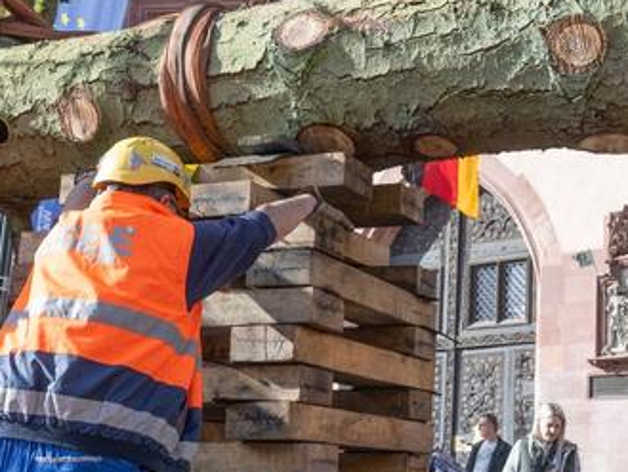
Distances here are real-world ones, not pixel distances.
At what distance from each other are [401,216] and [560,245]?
9.88 meters

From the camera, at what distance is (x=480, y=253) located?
1543 centimetres

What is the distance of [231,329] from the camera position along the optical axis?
4105 millimetres

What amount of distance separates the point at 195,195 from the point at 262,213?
67 centimetres

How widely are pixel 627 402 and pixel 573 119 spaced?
9.80 meters

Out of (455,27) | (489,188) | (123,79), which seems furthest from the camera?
(489,188)

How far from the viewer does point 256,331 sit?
4.00 metres

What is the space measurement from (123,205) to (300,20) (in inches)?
48.0

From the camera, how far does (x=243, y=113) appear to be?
4374 mm

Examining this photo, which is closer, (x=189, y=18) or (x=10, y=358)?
(x=10, y=358)

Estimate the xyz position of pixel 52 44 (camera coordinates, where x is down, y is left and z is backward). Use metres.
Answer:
(-0.76, 1.02, -5.03)

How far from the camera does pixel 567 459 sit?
1064cm

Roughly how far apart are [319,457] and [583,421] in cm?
985

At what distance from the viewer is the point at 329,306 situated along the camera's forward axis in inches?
159

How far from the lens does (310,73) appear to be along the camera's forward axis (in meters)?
4.20

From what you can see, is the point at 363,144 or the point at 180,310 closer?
the point at 180,310

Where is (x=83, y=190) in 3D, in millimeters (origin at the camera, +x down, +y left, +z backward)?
(-137, 664, -3724)

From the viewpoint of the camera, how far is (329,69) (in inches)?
164

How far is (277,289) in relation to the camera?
4047 mm

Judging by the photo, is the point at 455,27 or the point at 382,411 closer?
the point at 455,27

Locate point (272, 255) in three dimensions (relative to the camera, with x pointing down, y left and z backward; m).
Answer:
(0.06, 0.13, -4.10)

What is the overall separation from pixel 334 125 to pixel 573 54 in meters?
0.91

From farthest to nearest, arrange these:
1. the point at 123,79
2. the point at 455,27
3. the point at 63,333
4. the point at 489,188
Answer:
the point at 489,188 → the point at 123,79 → the point at 455,27 → the point at 63,333
